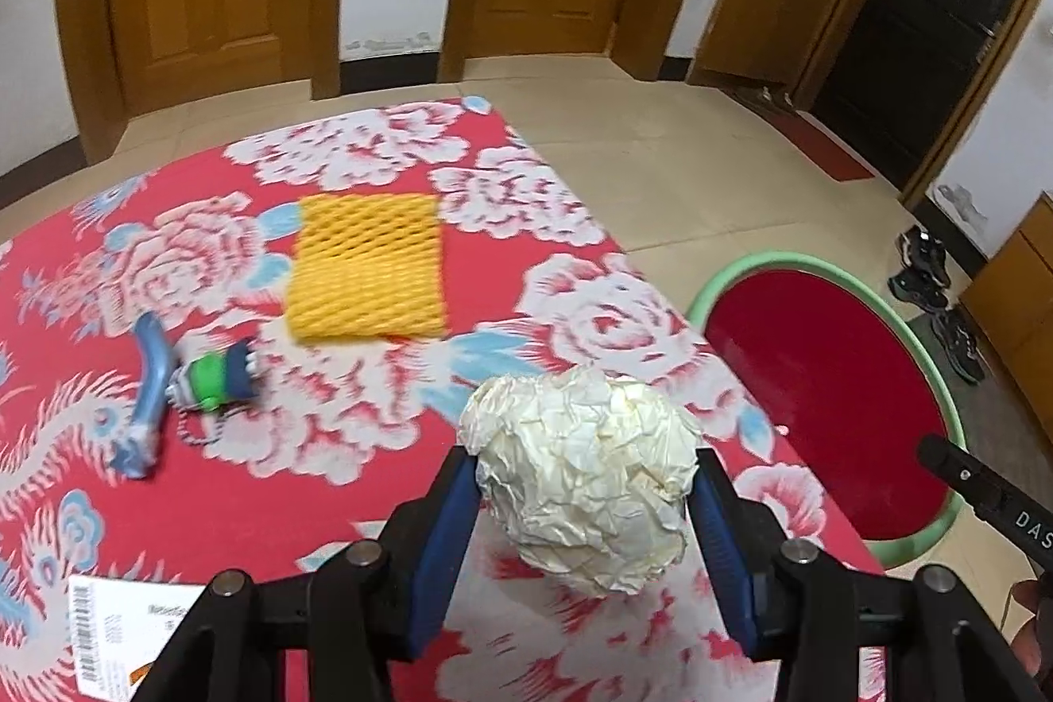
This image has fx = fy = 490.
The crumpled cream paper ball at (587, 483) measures 4.8 centimeters across.
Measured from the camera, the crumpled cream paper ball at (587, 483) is 9.8 centimeters away.
